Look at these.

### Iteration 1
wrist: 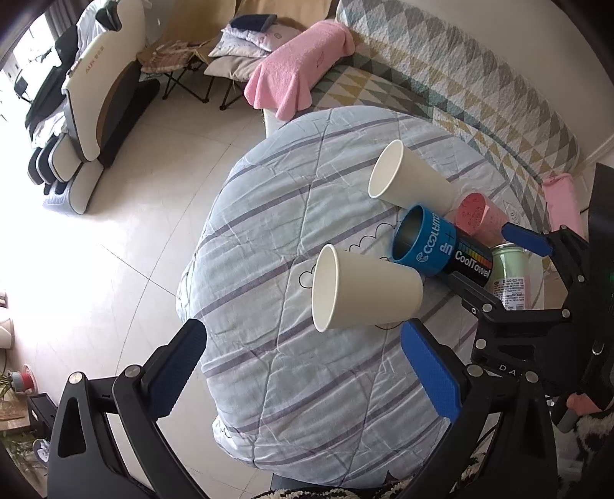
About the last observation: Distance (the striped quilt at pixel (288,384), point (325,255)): 13 centimetres
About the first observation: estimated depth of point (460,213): 27 centimetres

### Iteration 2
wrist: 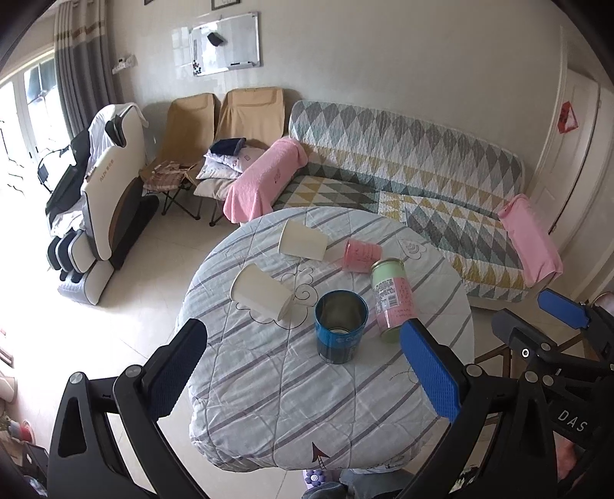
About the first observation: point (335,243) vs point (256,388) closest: point (256,388)
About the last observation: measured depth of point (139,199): 152 centimetres
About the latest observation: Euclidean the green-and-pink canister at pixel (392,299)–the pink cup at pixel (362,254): 11 centimetres
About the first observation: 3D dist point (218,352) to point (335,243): 16 centimetres
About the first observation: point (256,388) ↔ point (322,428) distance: 8 centimetres
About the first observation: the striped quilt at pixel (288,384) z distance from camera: 20 centimetres
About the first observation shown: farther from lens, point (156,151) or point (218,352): point (156,151)
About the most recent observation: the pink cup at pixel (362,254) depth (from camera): 42 centimetres
